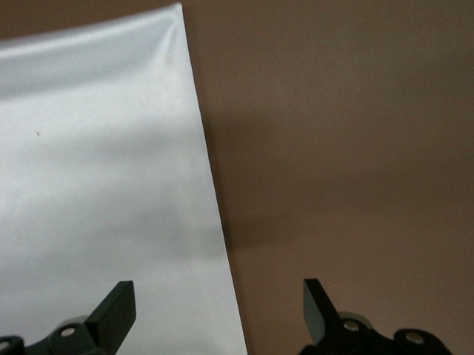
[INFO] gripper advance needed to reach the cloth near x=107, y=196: 5 in.
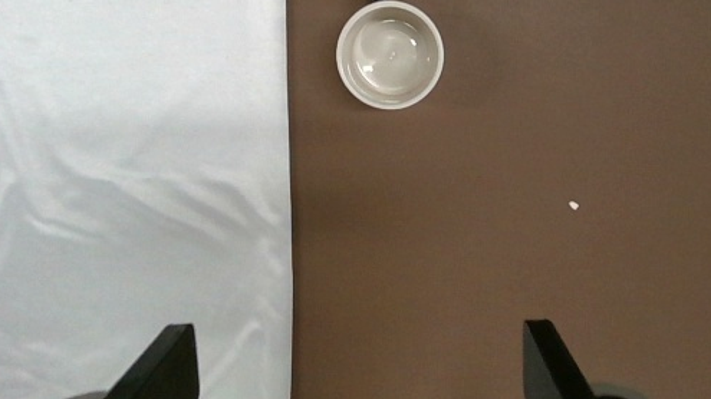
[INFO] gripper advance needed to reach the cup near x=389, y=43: 17 in.
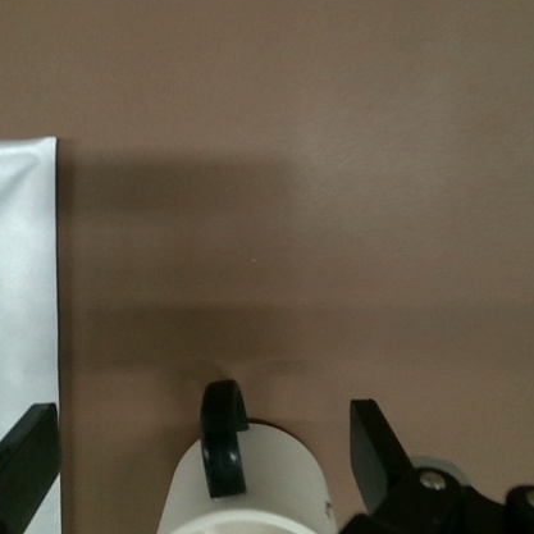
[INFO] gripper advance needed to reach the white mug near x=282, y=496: 2 in.
